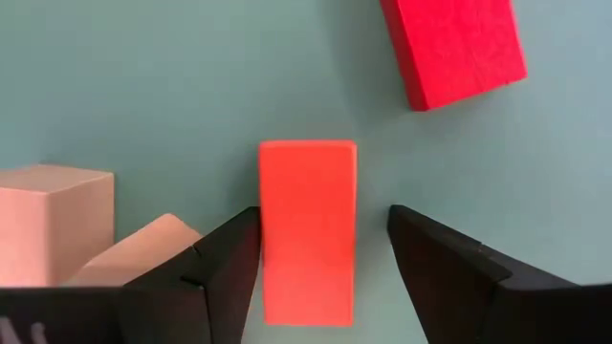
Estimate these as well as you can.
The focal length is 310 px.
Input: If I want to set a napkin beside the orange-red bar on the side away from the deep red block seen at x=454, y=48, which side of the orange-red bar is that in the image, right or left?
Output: Left.
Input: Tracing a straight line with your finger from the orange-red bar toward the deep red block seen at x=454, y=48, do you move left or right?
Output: Right.
